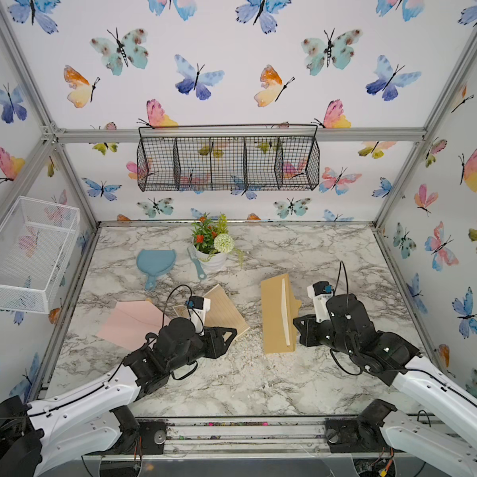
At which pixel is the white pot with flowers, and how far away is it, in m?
(212, 242), 0.969 m
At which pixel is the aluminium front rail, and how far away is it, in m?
(291, 437), 0.766 m
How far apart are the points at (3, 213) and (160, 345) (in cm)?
49.2
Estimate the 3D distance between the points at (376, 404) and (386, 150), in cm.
79.5
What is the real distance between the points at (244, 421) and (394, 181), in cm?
97.2
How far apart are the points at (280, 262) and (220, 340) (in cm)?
49.5
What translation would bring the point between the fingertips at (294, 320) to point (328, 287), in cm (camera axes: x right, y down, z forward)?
5.6, -9.6, -9.2
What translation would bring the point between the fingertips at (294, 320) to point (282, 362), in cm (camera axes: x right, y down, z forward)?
-1.2, 14.5, 9.7
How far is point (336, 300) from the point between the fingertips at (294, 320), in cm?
19.5
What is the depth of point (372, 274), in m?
1.081
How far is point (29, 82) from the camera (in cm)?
82.1
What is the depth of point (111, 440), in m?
0.616
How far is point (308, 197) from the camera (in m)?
1.198
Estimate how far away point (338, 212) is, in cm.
123.7
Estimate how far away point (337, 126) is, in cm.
96.1
